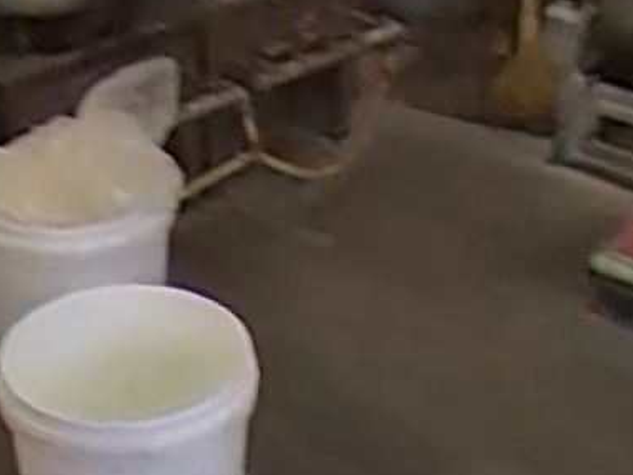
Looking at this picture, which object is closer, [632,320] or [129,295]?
[129,295]

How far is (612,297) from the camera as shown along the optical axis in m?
2.36

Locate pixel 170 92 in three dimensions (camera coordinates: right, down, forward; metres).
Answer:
(-0.214, -0.212, 1.914)

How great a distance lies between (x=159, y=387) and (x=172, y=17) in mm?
990

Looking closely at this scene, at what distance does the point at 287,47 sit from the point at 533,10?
0.63 meters

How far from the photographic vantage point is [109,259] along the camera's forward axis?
1881 millimetres

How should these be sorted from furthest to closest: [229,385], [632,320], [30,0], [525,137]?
[525,137], [632,320], [30,0], [229,385]

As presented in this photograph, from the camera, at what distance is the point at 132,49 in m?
2.24

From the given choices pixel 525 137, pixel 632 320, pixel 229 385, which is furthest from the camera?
pixel 525 137

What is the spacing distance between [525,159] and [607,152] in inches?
6.88

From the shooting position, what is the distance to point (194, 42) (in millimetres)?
2383

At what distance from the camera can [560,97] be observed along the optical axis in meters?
2.73

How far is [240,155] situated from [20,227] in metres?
0.57

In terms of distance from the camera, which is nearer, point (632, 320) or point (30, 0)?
point (30, 0)

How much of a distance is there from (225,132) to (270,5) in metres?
0.32

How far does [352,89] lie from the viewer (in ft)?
9.22

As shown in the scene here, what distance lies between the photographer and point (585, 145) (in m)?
2.77

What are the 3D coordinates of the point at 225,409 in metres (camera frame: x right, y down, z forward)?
(-0.104, 0.196, 1.472)

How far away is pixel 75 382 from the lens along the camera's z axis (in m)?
1.59

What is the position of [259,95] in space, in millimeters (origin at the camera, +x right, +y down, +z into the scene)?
(-120, -293, 2717)

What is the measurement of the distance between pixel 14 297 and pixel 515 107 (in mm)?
1472

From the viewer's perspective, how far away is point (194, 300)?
1610 mm

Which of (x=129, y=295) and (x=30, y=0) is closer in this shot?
(x=129, y=295)
